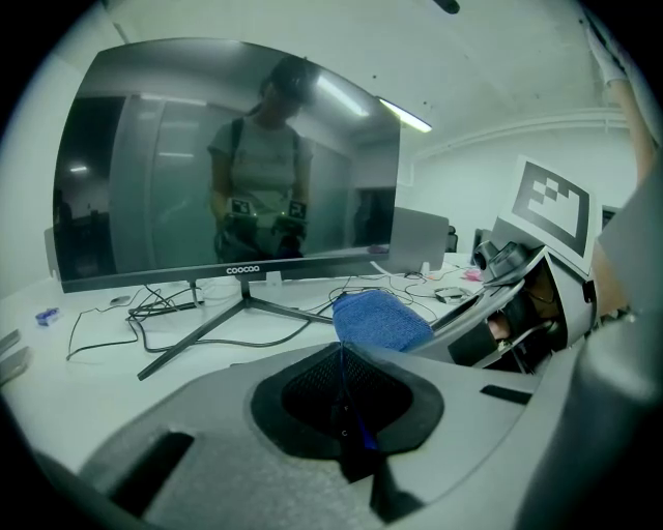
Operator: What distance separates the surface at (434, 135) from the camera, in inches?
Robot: 96.8 inches
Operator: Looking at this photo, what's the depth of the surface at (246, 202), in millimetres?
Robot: 179 millimetres
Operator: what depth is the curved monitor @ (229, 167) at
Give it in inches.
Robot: 6.1 inches
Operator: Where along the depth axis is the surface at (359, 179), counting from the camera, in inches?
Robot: 10.6 inches
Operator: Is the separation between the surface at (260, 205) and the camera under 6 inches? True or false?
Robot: False
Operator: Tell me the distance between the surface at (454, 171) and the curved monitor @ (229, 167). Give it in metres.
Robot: 3.769 metres
